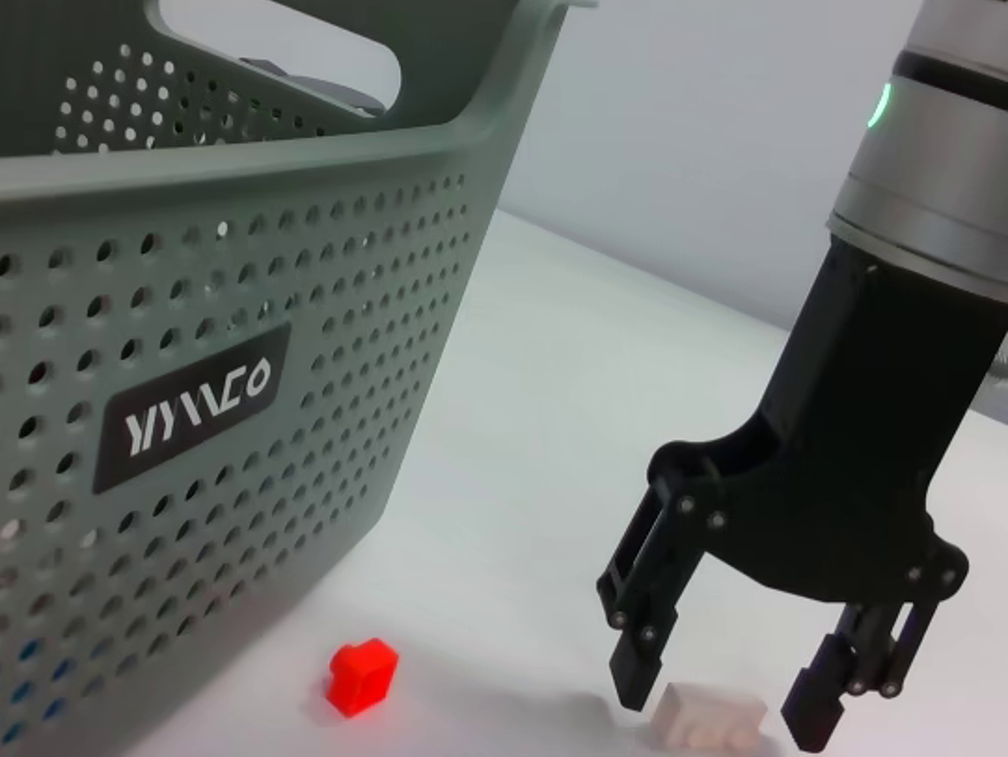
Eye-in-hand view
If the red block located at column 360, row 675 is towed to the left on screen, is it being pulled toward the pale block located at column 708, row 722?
no
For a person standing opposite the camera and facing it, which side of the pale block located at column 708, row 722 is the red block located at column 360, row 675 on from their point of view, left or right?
right
